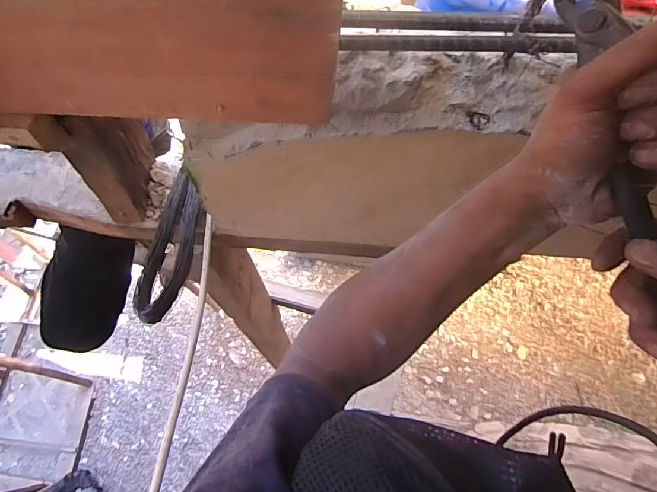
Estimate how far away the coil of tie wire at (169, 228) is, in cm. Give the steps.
Edge pixels: (193, 178), (144, 323)
Actual span ≈ 19.8 cm
Span in the image = √((193 - 144)² + (323 - 178)²) = 153 px
Focal length ≈ 420 px
Depth = focal length × actual span / span in the image = 420 × 19.8 / 153 = 54.4 cm
